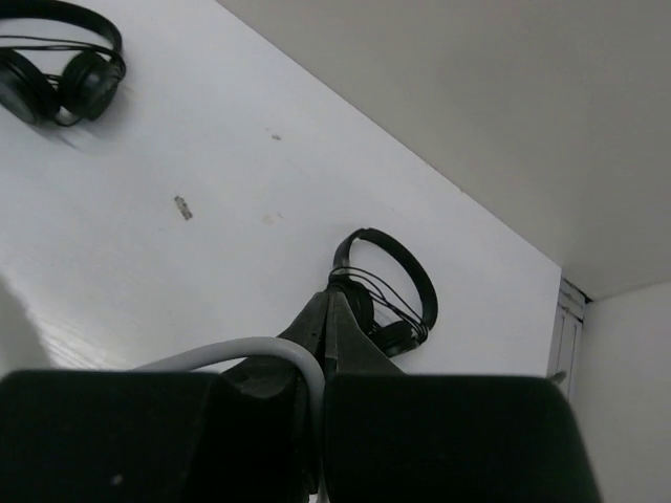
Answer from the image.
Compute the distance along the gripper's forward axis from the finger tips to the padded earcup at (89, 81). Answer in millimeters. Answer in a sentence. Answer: Counting only the direction the gripper points, the padded earcup at (89, 81) is ahead of the jaw tips by 308 millimeters.
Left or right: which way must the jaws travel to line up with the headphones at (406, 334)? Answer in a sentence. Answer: To reach the headphones at (406, 334), the hand has to go right.
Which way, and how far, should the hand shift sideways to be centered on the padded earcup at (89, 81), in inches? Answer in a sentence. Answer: Laterally, the padded earcup at (89, 81) lies away from the gripper tips by 9.9 inches to the left.
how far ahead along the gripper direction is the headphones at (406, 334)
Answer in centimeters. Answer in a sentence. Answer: The remaining forward travel before the fingers are even with the headphones at (406, 334) is 14.2 centimeters.
